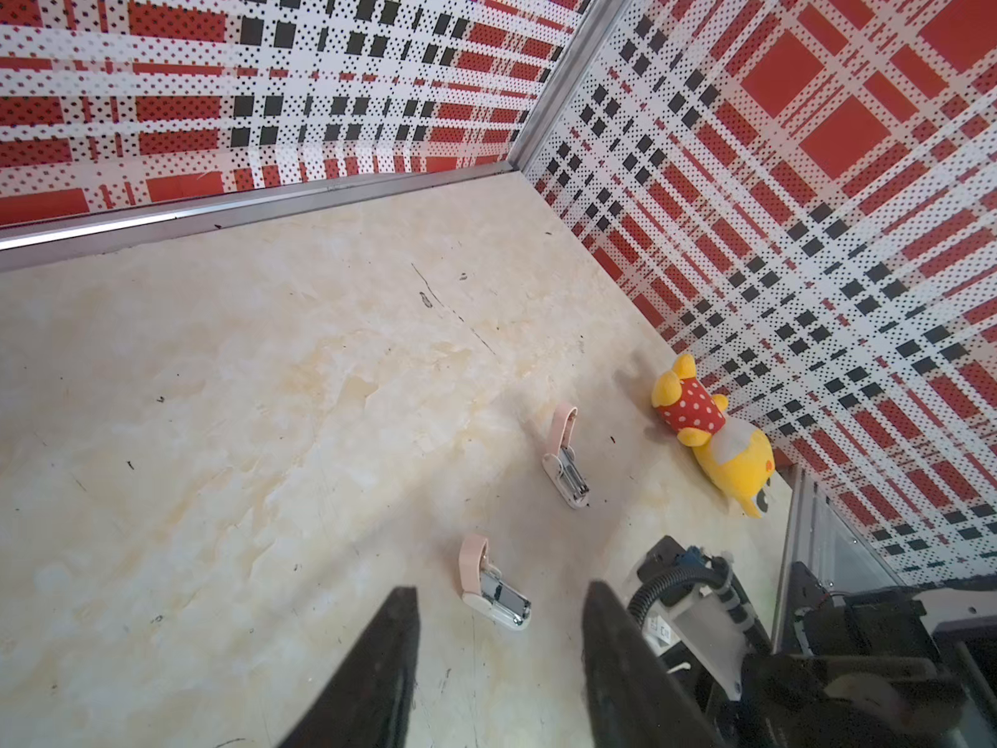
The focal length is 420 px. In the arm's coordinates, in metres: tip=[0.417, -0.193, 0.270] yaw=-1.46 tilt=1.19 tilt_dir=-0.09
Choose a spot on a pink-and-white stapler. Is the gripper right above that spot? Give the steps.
Pink-and-white stapler: at (492, 586)
Where the gripper would land: (313, 693)
Error right in the image ≈ 0.120 m
Error up in the image ≈ 0.068 m
Image right, in the arm's axes = (cos(yaw), sin(yaw)) = (cos(-1.46), sin(-1.46)) = (0.111, -0.994)
Image up, in the arm's axes = (-sin(yaw), cos(yaw)) = (0.994, 0.111)
Move = error right × image right + error up × image up = 0.120 × (0.111, -0.994) + 0.068 × (0.994, 0.111) = (0.081, -0.112) m
Goal = tip + move = (0.417, -0.193) + (0.081, -0.112) = (0.498, -0.305) m
Distance to move = √(0.081² + (-0.112)²) = 0.138 m
Lined up (within 0.02 m)? 0.138 ≥ 0.02, so no
